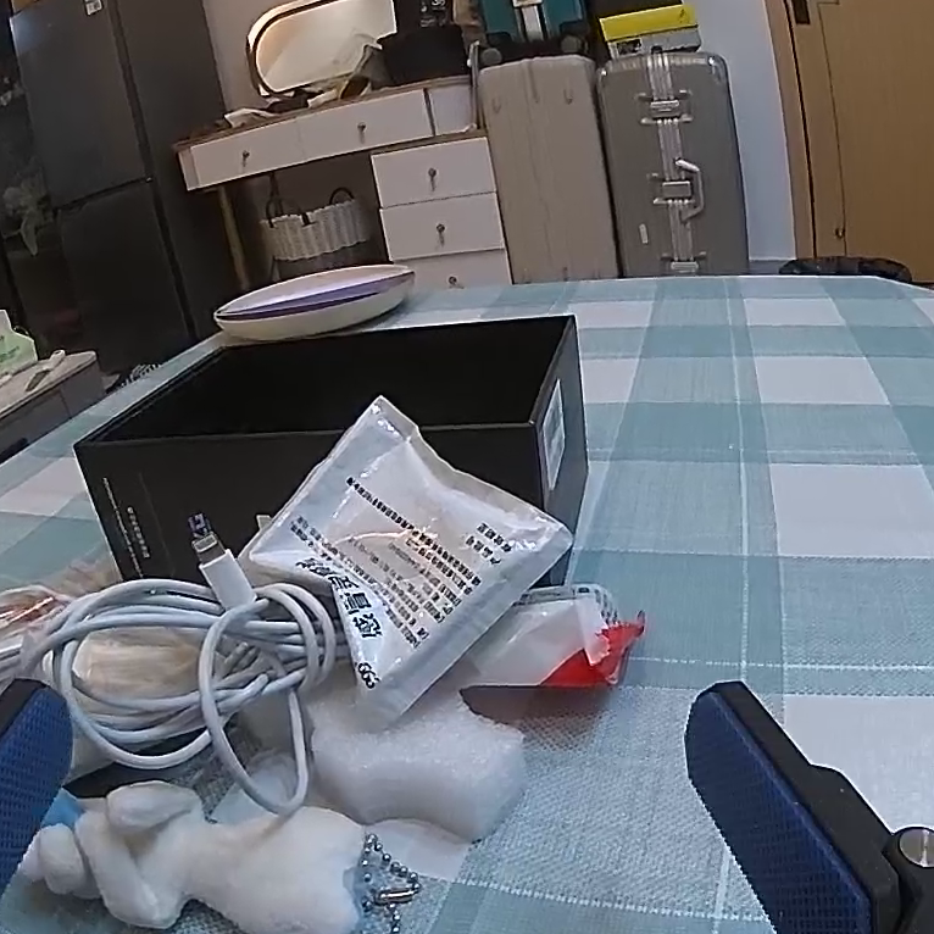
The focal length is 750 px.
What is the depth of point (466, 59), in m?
1.824
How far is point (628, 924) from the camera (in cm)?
13.9
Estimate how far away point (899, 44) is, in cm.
156.5
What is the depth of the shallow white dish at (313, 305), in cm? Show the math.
Actual size: about 17.9 cm
Opposite edges: (218, 325), (412, 284)
Apparent size = sqrt((412 - 218)^2 + (325 - 284)^2) = 198 px
Depth = focal length * actual size / apparent size = 750 * 17.9 / 198 = 67.8 cm
